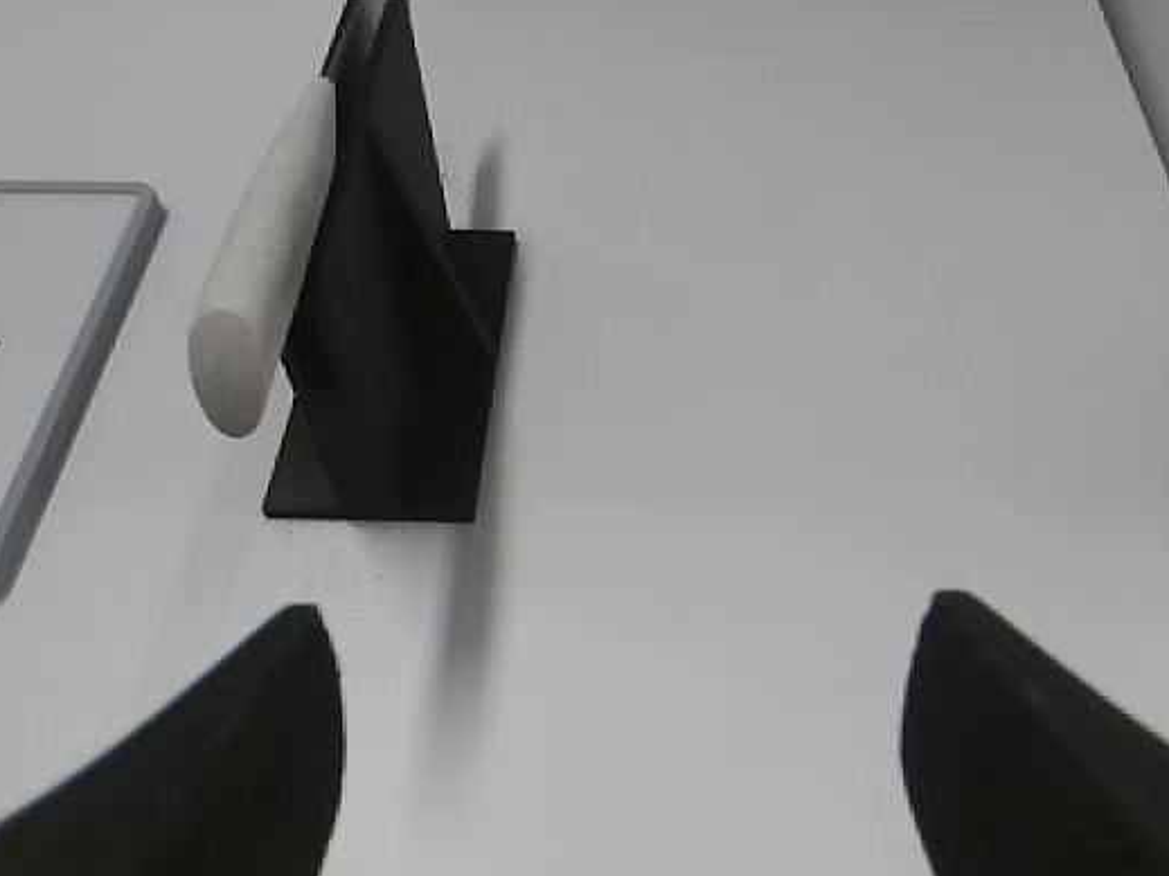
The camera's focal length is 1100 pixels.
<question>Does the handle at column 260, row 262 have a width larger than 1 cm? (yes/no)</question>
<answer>Yes</answer>
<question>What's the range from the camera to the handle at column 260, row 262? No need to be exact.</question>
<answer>Around 29 cm</answer>
